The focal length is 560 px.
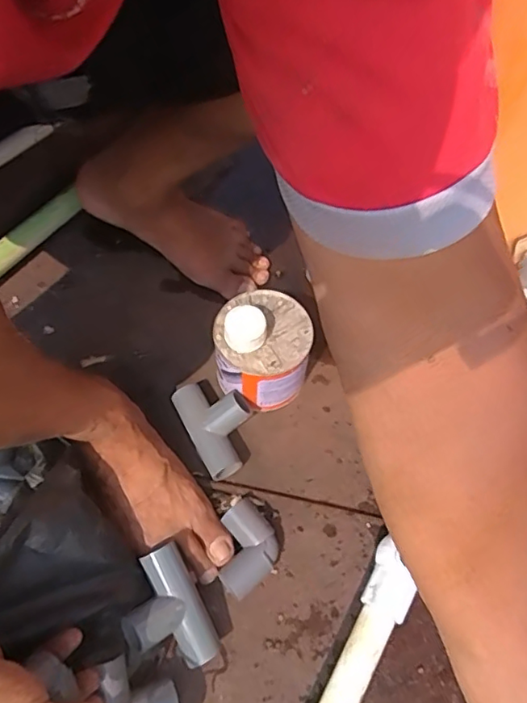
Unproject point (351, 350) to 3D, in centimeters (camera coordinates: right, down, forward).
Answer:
(4.3, 0.0, 27.0)

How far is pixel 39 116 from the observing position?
0.41 metres

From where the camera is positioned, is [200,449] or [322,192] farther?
[200,449]

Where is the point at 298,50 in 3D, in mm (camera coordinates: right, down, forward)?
(11, -100, 184)

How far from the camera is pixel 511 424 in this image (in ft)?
0.84

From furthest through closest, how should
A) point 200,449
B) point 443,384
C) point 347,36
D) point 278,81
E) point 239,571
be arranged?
point 200,449
point 239,571
point 443,384
point 278,81
point 347,36

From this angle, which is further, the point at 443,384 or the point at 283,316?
the point at 283,316

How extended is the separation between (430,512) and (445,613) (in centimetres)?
6.4

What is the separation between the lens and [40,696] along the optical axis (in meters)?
0.35

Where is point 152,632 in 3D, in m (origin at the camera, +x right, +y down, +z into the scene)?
(-0.091, 0.230, 0.457)

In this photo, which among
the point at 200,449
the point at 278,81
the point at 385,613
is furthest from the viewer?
the point at 200,449

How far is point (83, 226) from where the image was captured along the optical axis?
28.48 inches

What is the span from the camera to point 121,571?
1.553 feet

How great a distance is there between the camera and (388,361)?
25.1 centimetres

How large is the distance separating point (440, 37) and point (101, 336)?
549 mm

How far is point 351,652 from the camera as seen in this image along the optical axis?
0.42 metres

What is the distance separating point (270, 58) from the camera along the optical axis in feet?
0.63

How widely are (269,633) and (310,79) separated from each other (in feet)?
1.56

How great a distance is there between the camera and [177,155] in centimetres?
55.9

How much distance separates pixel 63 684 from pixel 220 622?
0.15 m

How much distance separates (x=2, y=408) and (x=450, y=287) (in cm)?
28.0

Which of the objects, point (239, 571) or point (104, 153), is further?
point (104, 153)

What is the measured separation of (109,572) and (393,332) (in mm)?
349
